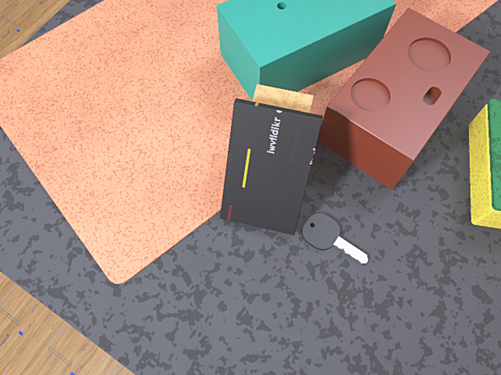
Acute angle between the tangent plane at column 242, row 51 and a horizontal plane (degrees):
90
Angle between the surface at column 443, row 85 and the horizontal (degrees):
1
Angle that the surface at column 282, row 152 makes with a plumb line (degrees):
35
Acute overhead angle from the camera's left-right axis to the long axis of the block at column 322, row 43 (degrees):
30
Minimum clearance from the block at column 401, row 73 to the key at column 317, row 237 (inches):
2
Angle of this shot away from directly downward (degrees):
23
